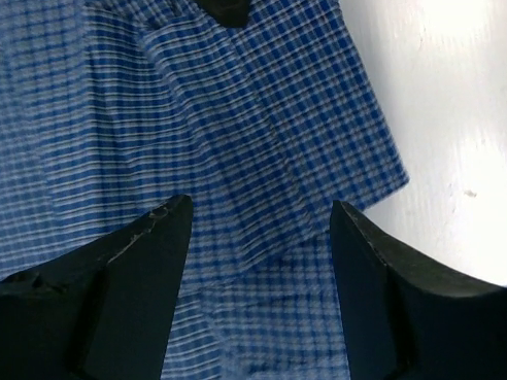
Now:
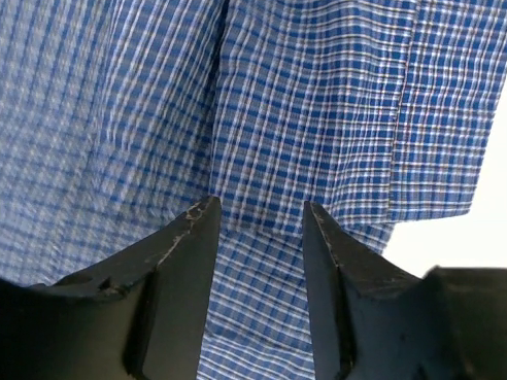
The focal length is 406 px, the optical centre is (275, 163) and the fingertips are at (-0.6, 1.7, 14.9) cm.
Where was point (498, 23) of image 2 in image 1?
[316, 30]
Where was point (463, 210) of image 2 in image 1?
[395, 185]
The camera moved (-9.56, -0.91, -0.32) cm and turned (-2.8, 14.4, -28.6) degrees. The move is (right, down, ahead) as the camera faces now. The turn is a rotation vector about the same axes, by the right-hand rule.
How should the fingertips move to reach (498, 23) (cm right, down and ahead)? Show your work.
Same point in image 1: (316, 30)
Lens distortion: small
Without the rotation = (316, 30) rotated by (2.8, -14.4, 28.6) degrees = (282, 22)
Shift in x = 282 − 498 = -216 px
Pixels from centre = 282 − 275 = 7 px
Depth = (focal length × move right − pixels from centre × move ahead) / shift = (406 × (-9.56) − 7 × (-0.32)) / (-216) = (-3881.36 − (-2.24)) / (-216) = -3879.12 / (-216) = 18.0 cm
Right of the camera = (x − centre x) × depth / focal length = (498 − 275) × 18.0 / 406 = 9.9 cm
Down from the camera = (y − centre y) × depth / focal length = (23 − 163) × 18.0 / 406 = -6.2 cm
From the fingertips = (right, down, depth) − fingertips = (9.9, -6.2, 18.0) − (-0.6, 1.7, 14.9) = (10.5, -7.9, 3.1) cm
If I closed now, would that point be between the fingertips? no
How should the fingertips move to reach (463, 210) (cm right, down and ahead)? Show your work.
Same point in image 1: (395, 185)
Lens distortion: small
Without the rotation = (395, 185) rotated by (2.8, -14.4, 28.6) degrees = (274, 194)
Shift in x = 274 − 463 = -189 px
Pixels from centre = 274 − 275 = -1 px
Depth = (focal length × move right − pixels from centre × move ahead) / shift = (406 × (-9.56) − (-1) × (-0.32)) / (-189) = (-3881.36 − 0.32) / (-189) = -3881.68 / (-189) = 20.5 cm
Right of the camera = (x − centre x) × depth / focal length = (463 − 275) × 20.5 / 406 = 9.5 cm
Down from the camera = (y − centre y) × depth / focal length = (210 − 163) × 20.5 / 406 = 2.4 cm
From the fingertips = (right, down, depth) − fingertips = (9.5, 2.4, 20.5) − (-0.6, 1.7, 14.9) = (10.1, 0.7, 5.6) cm
If I closed now, would that point be between the fingertips? no
